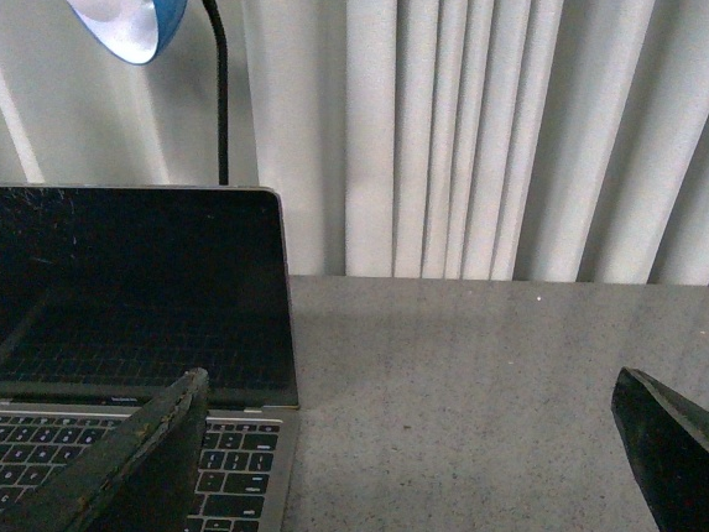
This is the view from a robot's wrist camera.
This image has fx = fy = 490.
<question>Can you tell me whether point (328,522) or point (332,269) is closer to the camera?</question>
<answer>point (328,522)</answer>
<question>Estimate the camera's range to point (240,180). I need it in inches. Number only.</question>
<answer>23.0</answer>
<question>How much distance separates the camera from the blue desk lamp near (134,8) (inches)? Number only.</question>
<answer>14.1</answer>
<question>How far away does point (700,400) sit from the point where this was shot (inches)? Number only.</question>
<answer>17.1</answer>
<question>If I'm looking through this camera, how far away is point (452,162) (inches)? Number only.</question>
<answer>21.0</answer>
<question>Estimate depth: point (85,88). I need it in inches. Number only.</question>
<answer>21.5</answer>
